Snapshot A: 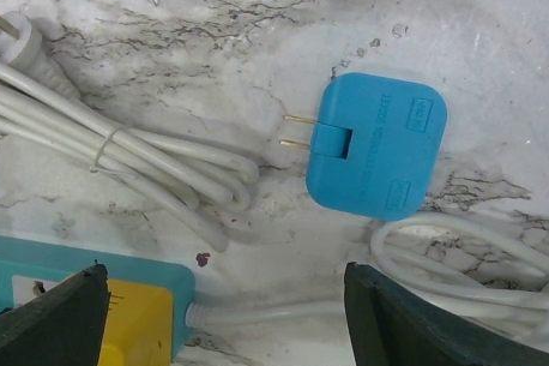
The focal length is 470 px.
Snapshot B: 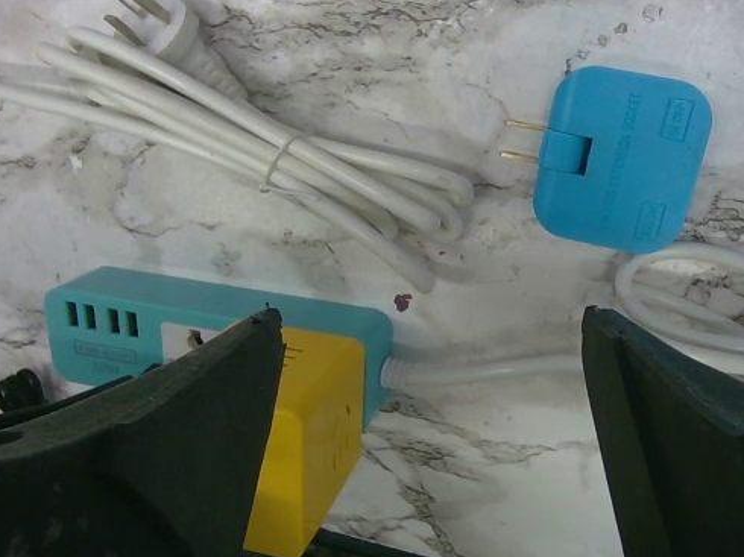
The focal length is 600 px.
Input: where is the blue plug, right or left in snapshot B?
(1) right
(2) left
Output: (1)
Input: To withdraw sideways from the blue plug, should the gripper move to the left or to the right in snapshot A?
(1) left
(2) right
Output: (1)
